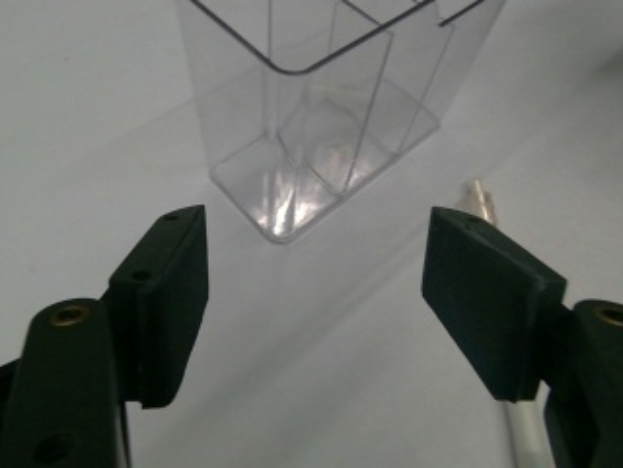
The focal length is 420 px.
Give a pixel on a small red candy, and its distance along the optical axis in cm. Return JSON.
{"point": null, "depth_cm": null}
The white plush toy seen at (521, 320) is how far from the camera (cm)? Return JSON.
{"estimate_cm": null}
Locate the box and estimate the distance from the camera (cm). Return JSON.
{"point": [320, 106], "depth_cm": 13}
